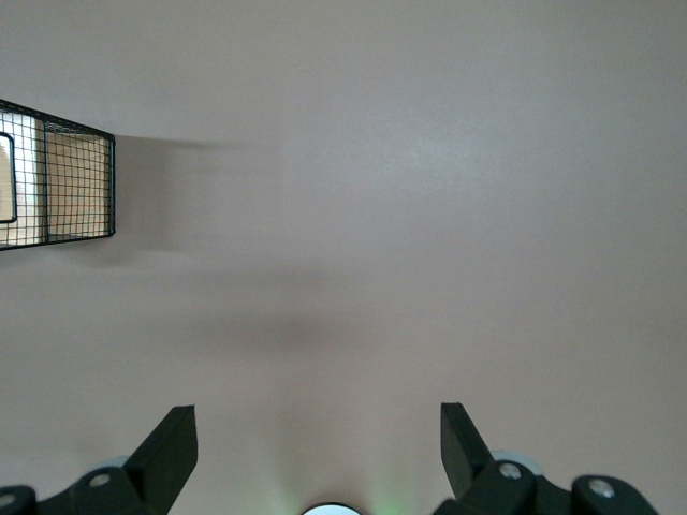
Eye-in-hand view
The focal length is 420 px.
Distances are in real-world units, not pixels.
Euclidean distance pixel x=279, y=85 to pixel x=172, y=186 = 23 centimetres
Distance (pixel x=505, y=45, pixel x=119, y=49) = 58 centimetres
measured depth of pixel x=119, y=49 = 62 centimetres
